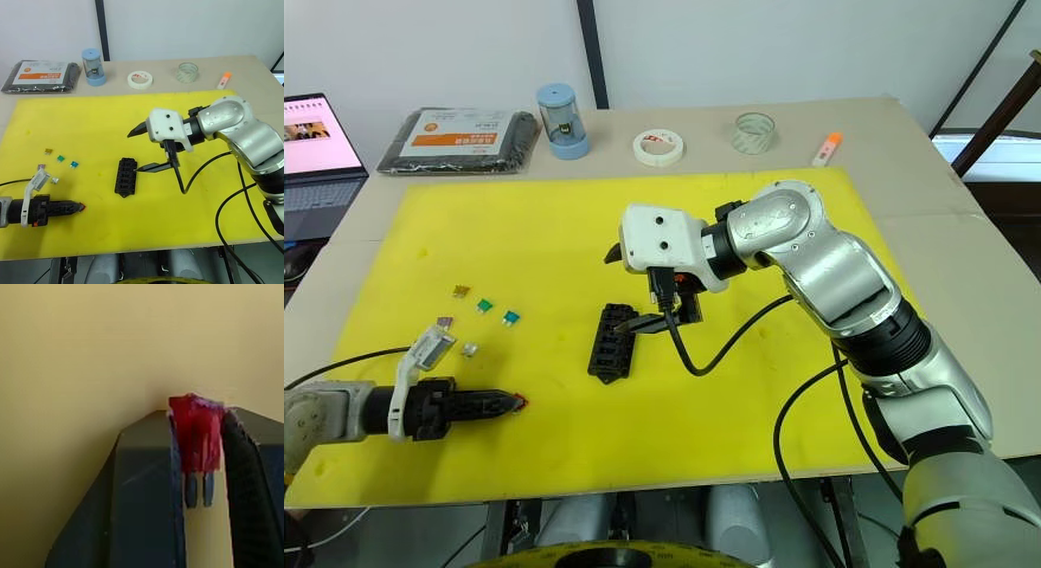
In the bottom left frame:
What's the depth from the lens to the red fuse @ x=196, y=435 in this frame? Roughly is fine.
10 cm
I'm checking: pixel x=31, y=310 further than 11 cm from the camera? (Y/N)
N
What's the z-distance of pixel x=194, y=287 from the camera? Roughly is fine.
12 cm
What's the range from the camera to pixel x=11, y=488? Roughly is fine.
7 cm
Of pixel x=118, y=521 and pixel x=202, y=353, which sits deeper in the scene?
pixel x=202, y=353
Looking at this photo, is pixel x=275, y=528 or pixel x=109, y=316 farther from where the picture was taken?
pixel x=109, y=316
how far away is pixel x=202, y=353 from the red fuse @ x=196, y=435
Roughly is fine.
2 cm
